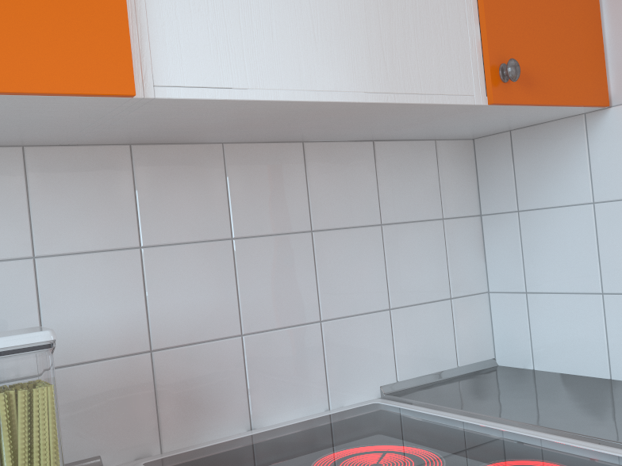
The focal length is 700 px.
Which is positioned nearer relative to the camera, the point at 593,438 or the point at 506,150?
the point at 593,438

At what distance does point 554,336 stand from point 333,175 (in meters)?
0.61

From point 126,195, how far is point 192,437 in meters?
0.46

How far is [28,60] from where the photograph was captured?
2.61ft

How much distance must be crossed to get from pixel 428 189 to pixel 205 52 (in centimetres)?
82

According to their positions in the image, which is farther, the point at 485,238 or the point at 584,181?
the point at 485,238

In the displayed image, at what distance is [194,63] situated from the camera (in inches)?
36.7

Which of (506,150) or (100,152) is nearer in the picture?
(100,152)

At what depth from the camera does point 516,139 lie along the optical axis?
64.2 inches

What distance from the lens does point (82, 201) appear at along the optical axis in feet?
3.87

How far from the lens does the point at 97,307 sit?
1182mm

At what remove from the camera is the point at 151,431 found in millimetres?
1223

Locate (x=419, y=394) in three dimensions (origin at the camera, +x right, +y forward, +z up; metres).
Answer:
(0.23, 1.49, -0.34)

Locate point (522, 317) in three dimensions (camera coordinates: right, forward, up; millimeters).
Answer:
(484, 1653, -195)

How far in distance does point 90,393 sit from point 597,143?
110 cm

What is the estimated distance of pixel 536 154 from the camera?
1.59 meters

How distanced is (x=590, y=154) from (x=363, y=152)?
1.51ft

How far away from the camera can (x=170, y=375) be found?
1.25m

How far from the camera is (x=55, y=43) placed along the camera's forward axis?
0.81 metres

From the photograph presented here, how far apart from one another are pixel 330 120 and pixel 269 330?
1.42ft

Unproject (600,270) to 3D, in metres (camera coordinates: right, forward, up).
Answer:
(0.59, 1.49, -0.08)

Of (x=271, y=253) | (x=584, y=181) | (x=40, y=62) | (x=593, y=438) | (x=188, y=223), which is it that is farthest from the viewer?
(x=584, y=181)

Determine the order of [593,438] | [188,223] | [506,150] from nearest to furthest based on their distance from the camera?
[593,438], [188,223], [506,150]
